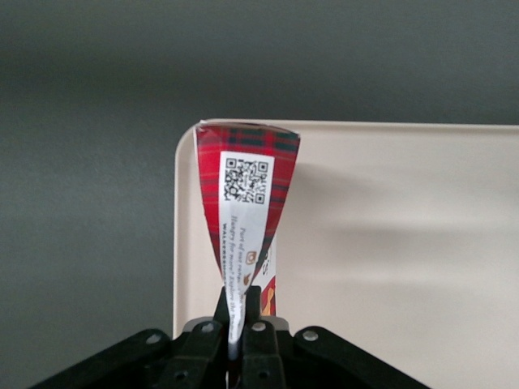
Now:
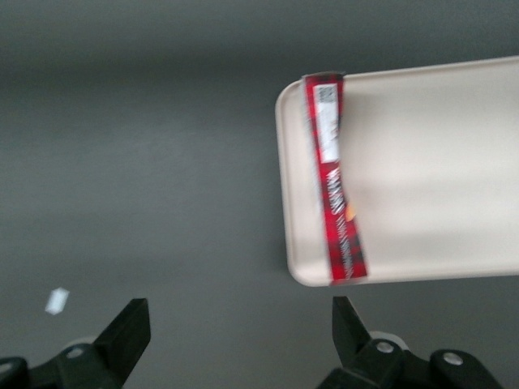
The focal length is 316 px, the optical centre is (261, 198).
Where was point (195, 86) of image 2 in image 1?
[62, 108]
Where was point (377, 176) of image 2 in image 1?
[313, 268]
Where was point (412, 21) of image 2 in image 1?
[373, 60]
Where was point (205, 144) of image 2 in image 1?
[65, 194]
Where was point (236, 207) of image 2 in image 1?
[101, 294]
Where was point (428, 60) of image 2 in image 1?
[393, 114]
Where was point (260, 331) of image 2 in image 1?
out of view
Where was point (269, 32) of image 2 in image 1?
[177, 47]
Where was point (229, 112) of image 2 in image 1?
[107, 151]
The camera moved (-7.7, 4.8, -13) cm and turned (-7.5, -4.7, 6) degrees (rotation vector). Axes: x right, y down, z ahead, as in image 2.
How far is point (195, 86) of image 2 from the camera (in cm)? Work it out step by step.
Match in image 1: (62, 108)
Lens distortion: small
With the camera's turn undone = (62, 108) rotated by (7.5, 4.7, -6) degrees = (79, 87)
Disparity in x = 79 - 195 = -116 px
Pixels from centre = 79 - 261 = -182 px
Depth = (focal length * move right - pixels from centre * move ahead) / disparity = (316 * (-7.7) - (-182) * (-13)) / (-116) = (-2433.2 - 2366) / (-116) = -4799.2 / (-116) = 41.4 cm
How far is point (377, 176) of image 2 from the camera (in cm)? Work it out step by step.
Match in image 1: (313, 268)
Lens distortion: small
With the camera's turn undone = (313, 268) rotated by (7.5, 4.7, -6) degrees = (344, 219)
Disparity in y = 219 - 176 = 43 px
Pixels from centre = 219 - 198 = 21 px
Depth = (focal length * move down - pixels from centre * move ahead) / disparity = (316 * 4.8 - 21 * (-13)) / 43 = (1516.8 - (-273)) / 43 = 1789.8 / 43 = 41.6 cm
